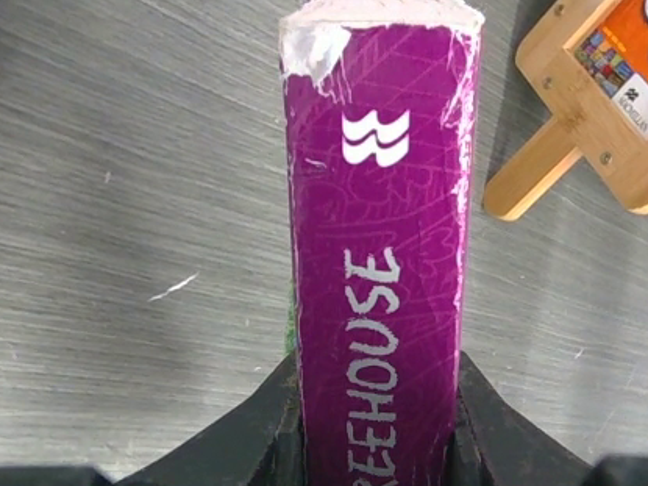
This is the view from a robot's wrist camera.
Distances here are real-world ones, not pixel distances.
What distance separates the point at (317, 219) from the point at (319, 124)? That's roughly 1.2 centimetres.
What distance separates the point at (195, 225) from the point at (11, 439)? That's roughly 11.5 centimetres.
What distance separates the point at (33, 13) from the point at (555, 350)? That's roughly 39.9 centimetres.
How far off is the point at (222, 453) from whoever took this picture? 8.4 centimetres or so.
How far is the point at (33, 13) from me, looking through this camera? Approximately 27.1 centimetres.
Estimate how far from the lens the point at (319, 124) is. It's 8.1 centimetres away.
